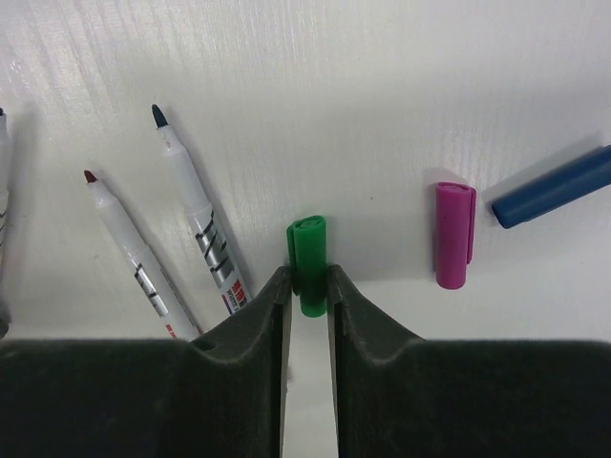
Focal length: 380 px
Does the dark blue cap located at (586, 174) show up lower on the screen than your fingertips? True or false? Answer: False.
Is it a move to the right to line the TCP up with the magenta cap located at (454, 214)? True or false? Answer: True.
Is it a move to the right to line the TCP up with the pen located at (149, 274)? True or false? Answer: False.
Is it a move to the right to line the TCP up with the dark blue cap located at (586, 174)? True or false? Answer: True.
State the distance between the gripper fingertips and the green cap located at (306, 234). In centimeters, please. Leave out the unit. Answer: 2.6
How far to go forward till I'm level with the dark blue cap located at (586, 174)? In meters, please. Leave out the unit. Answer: 0.008
